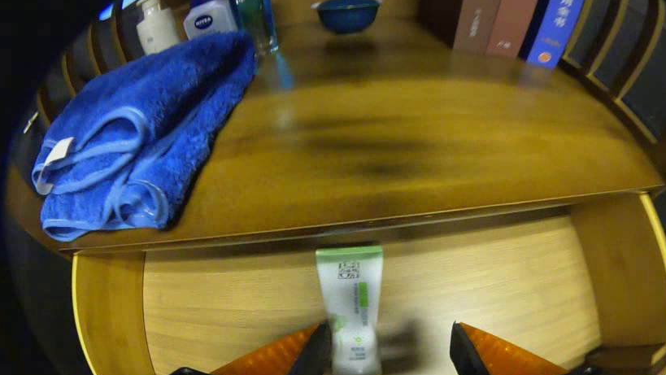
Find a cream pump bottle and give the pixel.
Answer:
(156,20)

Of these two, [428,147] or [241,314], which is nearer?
[428,147]

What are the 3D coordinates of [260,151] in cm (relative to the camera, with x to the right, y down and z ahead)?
(-4.1, -2.4, 14.6)

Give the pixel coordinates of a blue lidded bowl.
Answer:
[346, 10]

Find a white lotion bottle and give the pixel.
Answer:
[208, 15]

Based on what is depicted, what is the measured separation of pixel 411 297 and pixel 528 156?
0.149 meters

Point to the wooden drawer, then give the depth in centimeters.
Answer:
(519, 285), 17.1 centimeters

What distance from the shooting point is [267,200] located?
0.408 feet

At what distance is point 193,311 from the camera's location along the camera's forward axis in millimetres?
212

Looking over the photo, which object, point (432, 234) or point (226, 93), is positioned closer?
point (226, 93)

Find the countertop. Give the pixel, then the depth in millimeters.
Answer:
[397,138], 136 millimeters

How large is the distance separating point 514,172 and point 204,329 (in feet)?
0.951

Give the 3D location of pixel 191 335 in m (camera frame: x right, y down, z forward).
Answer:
(-0.156, 0.156, 0.200)

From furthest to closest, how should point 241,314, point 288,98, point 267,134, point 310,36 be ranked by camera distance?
point 310,36, point 241,314, point 288,98, point 267,134

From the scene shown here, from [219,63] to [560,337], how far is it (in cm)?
37.5

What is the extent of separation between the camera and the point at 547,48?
0.167 m

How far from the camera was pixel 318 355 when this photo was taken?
0.368ft

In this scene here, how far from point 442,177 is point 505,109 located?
0.088 metres

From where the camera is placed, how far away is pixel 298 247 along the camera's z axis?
0.226 meters

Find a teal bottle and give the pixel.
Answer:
(252, 4)

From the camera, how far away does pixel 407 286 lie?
7.56 inches

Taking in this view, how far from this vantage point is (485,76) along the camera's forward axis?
0.172 metres

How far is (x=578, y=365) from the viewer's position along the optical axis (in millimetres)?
108
